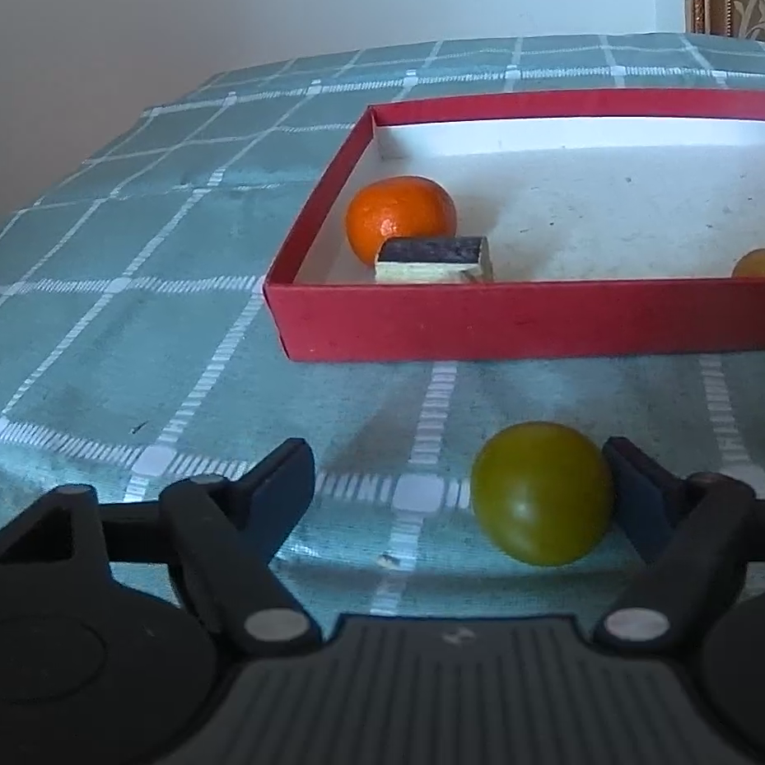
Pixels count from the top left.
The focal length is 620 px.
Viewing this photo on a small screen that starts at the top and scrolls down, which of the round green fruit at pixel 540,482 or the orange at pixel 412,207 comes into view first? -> the orange
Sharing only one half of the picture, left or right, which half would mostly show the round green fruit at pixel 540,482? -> right
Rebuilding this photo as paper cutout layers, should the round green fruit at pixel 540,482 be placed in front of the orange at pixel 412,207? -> yes
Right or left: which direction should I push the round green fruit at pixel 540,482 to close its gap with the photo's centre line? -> left
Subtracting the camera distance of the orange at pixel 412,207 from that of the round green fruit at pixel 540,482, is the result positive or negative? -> negative
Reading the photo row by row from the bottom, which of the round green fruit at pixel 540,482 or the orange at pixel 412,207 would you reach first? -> the round green fruit
